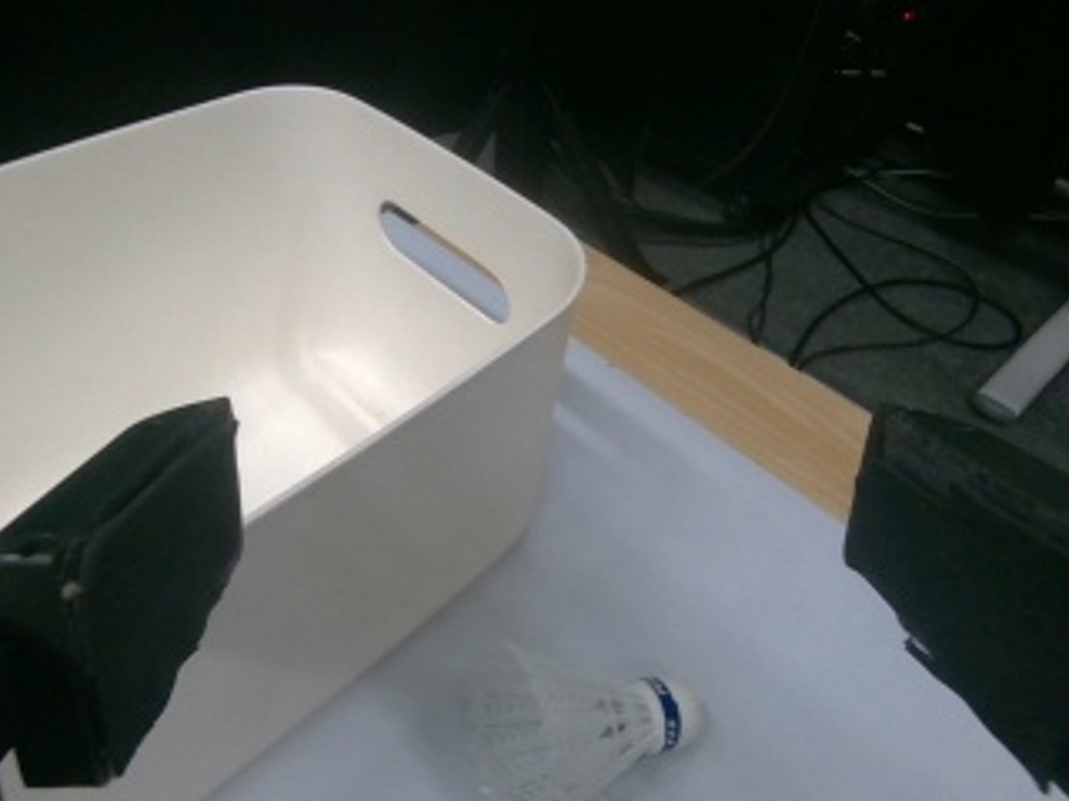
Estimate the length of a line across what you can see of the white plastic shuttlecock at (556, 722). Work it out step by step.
Actual span ≈ 8.4 cm
Edge pixels: (469, 722), (699, 722)
Span in the image = 699 - 469 = 230 px
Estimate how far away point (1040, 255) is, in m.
1.49
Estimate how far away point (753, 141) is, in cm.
134.2
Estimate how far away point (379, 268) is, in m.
0.34
